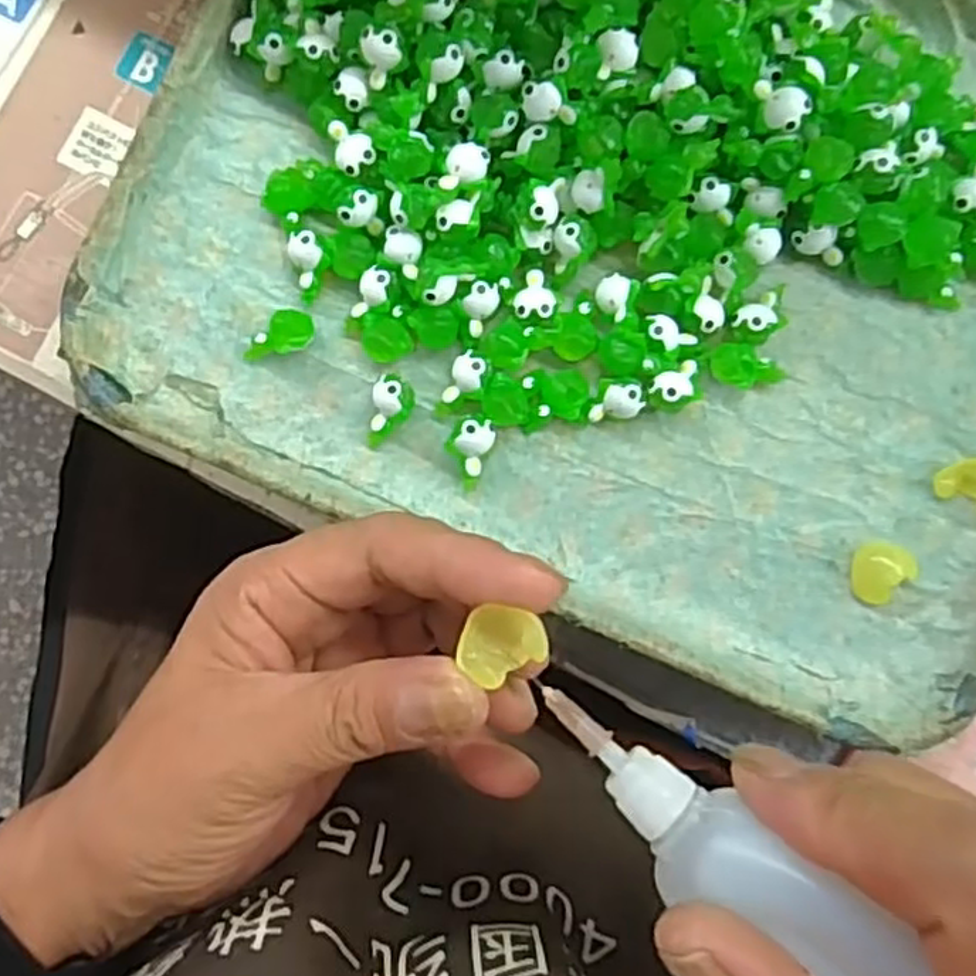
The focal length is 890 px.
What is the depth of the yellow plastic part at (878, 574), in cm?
31.0
